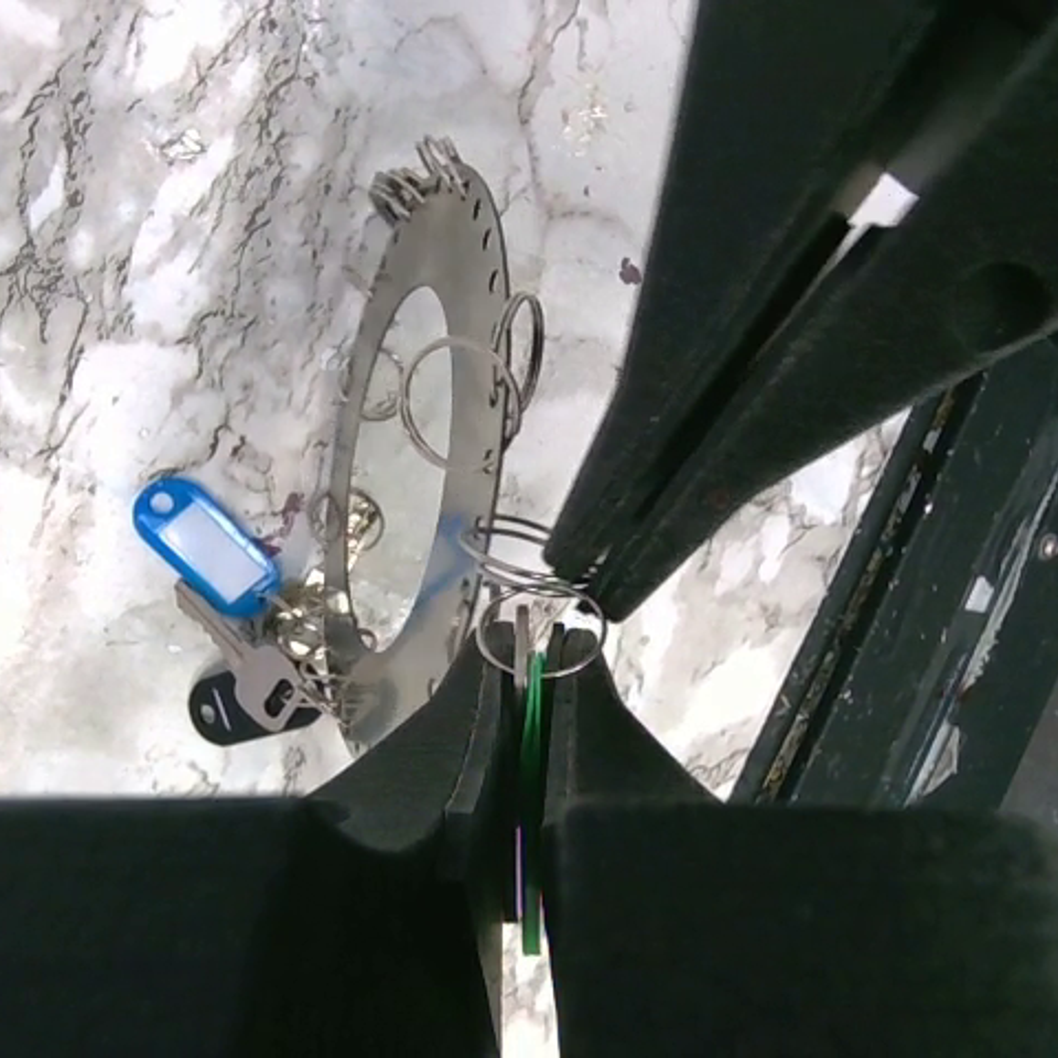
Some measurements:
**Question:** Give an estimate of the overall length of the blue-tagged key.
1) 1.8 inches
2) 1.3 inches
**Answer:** 1

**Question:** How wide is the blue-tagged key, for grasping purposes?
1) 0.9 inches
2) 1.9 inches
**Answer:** 1

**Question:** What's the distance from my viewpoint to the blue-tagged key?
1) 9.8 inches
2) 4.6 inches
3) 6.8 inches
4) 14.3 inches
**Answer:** 1

